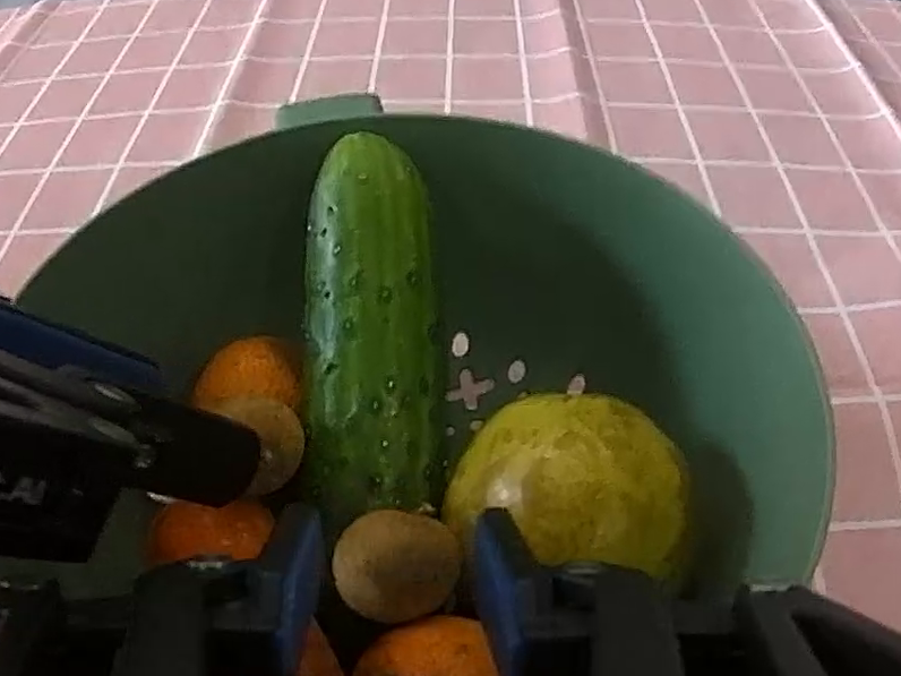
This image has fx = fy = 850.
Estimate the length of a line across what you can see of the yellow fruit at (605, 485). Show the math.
Actual size ≈ 5.3 cm
Edge pixels: (459, 463), (688, 498)
Size in pixels = √((688 − 459)² + (498 − 463)²) = 232 px
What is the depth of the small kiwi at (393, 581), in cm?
18.1
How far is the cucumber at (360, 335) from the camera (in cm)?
21.7
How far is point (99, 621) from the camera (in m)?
0.085
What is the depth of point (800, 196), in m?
0.334
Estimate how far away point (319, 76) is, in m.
0.419
